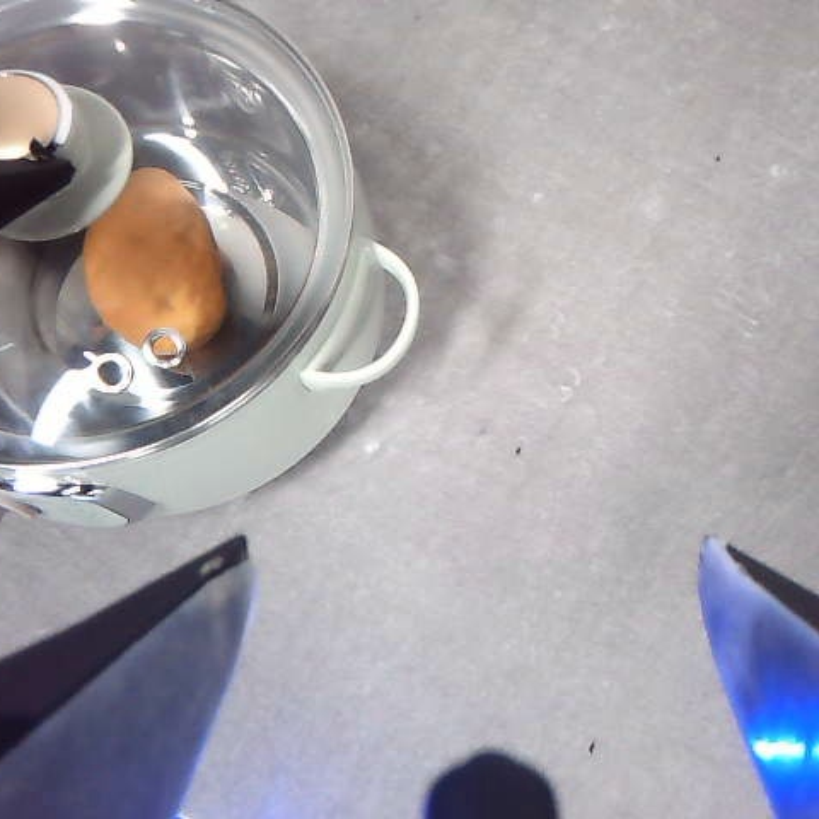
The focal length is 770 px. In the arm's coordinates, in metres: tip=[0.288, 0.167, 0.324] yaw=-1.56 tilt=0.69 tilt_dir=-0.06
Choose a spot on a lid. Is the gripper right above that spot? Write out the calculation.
Lid: at (28, 376)
Where the gripper would land: (437, 627)
Offset right in the picture ≈ -0.221 m
Offset up in the picture ≈ 0.122 m
Picture right, in the arm's axes = (cos(yaw), sin(yaw)) = (cos(-1.56), sin(-1.56)) = (0.011, -1.000)
Picture up, in the arm's axes = (-sin(yaw), cos(yaw)) = (1.000, 0.011)
Move = offset right × picture right + offset up × picture up = -0.221 × (0.011, -1.000) + 0.122 × (1.000, 0.011) = (0.120, 0.222) m
Target = tip + move = (0.288, 0.167) + (0.120, 0.222) = (0.408, 0.389) m
Length of the move = √(0.120² + 0.222²) = 0.252 m
Lined up (within 0.02 m)? 0.252 ≥ 0.02, so no
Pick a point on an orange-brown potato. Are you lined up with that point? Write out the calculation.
Orange-brown potato: at (152, 263)
Where the gripper would land: (437, 627)
Offset right in the picture ≈ -0.141 m
Offset up in the picture ≈ 0.158 m
Picture right, in the arm's axes = (cos(yaw), sin(yaw)) = (cos(-1.56), sin(-1.56)) = (0.011, -1.000)
Picture up, in the arm's axes = (-sin(yaw), cos(yaw)) = (1.000, 0.011)
Move = offset right × picture right + offset up × picture up = -0.141 × (0.011, -1.000) + 0.158 × (1.000, 0.011) = (0.156, 0.143) m
Target = tip + move = (0.288, 0.167) + (0.156, 0.143) = (0.444, 0.310) m
Length of the move = √(0.156² + 0.143²) = 0.212 m
Lined up (within 0.02 m)? 0.212 ≥ 0.02, so no
